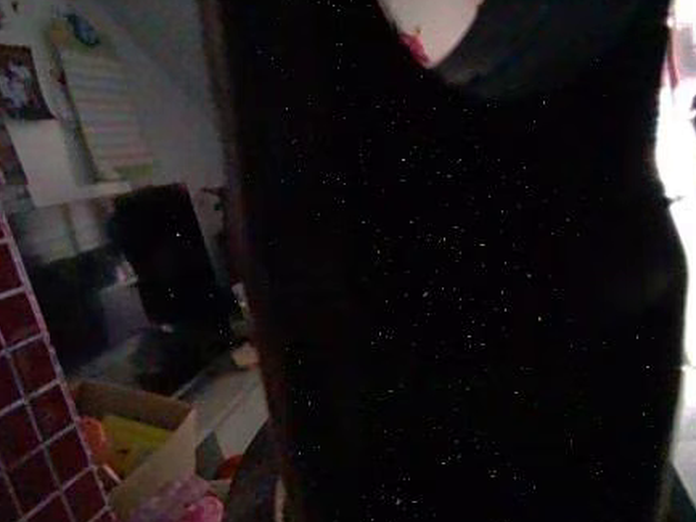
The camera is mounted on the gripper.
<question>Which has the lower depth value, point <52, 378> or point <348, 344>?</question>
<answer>Point <348, 344></answer>
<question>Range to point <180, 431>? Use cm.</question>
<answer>110.7 centimeters</answer>
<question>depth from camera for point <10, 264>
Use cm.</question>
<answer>62.8 centimeters</answer>
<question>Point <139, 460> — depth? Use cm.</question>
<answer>107.9 centimeters</answer>
